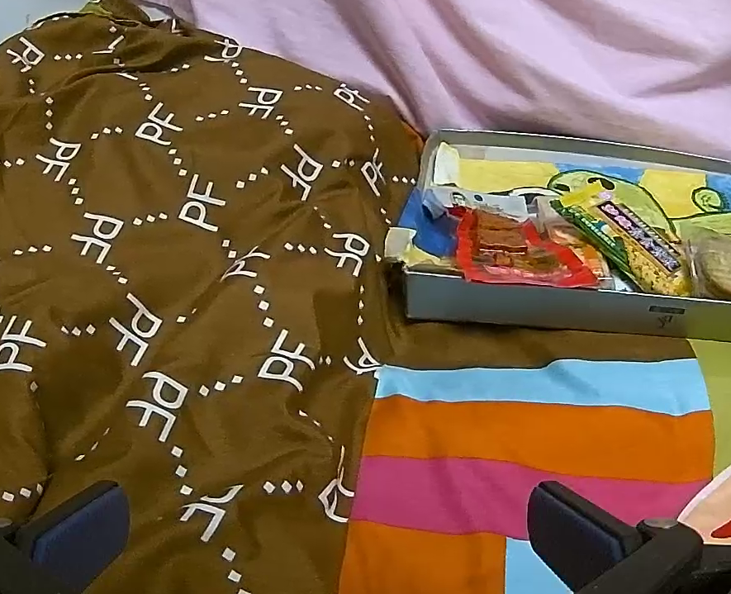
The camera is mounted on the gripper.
When the brown patterned quilt at (8, 282) and the spot at pixel (705, 293) are compared by distance to the camera, the closer is the brown patterned quilt at (8, 282).
From where the picture was taken, the spot at pixel (153, 418) is about 25.9 cm away.
Along the camera's viewing axis, the spot at pixel (21, 446) is 22.9 cm out.
The camera's distance to the spot at pixel (149, 311) comes out to 32.2 cm.
From the viewpoint of this photo, the spot at pixel (286, 573) is 22.1 cm away.
